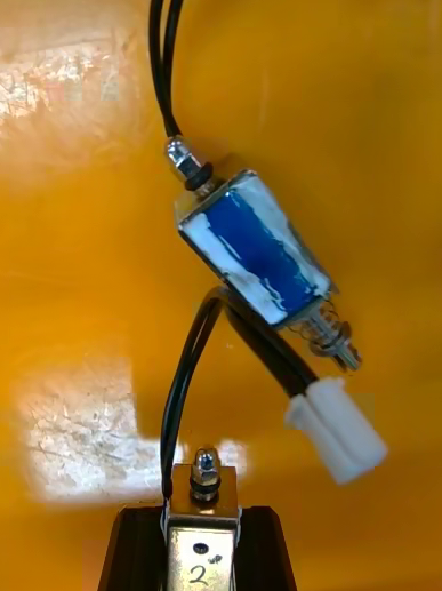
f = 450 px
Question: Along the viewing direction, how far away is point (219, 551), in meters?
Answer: It's about 0.088 m away.

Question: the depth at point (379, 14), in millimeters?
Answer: I'd say 78 mm.

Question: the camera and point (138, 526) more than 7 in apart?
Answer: no

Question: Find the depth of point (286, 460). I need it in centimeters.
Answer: Its depth is about 11.7 cm.

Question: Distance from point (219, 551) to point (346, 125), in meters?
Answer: They're about 0.086 m apart.

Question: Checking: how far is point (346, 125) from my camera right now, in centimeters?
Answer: Somewhere near 8.5 cm.

